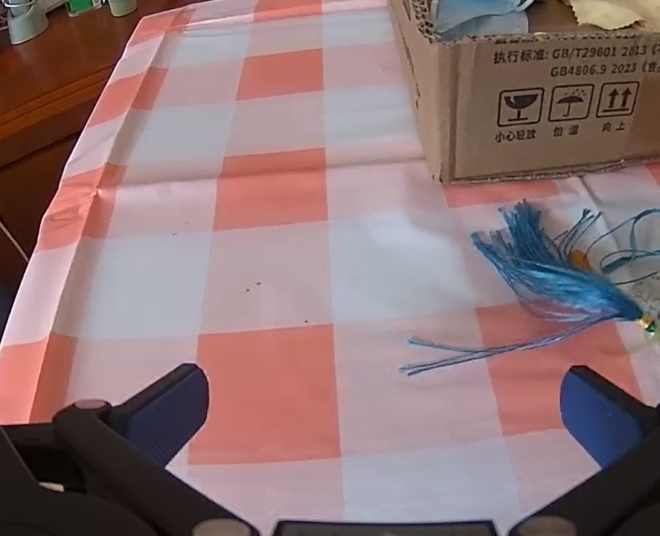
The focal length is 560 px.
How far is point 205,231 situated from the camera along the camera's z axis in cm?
26.0

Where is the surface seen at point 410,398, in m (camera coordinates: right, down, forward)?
(0.028, 0.047, 0.194)

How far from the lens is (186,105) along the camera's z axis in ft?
1.098

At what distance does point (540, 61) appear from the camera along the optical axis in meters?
0.204

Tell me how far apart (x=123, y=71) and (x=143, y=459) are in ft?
1.238

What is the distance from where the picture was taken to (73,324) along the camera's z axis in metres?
0.230

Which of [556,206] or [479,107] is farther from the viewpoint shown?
[556,206]

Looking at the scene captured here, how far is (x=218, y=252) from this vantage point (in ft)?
0.820

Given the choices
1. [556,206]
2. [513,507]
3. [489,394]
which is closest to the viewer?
[513,507]

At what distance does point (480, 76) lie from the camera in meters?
0.210

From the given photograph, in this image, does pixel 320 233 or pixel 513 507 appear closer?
pixel 513 507

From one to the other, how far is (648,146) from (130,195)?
26.9 centimetres

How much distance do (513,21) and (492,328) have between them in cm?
21.2

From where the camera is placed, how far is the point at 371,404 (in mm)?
195

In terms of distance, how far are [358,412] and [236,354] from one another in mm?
54

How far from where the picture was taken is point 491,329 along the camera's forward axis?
207mm

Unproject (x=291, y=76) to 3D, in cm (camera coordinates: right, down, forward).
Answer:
(-2.7, -12.3, 34.4)

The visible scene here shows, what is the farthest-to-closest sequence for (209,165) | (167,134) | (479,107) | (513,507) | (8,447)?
(167,134)
(209,165)
(479,107)
(513,507)
(8,447)

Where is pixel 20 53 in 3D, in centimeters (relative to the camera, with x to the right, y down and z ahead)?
(-39.9, -26.3, 58.6)

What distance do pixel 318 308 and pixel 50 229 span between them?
0.162 metres

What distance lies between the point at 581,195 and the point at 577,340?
8.2 centimetres

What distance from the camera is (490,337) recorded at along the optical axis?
205mm

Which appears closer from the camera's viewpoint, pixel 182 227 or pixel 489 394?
pixel 489 394
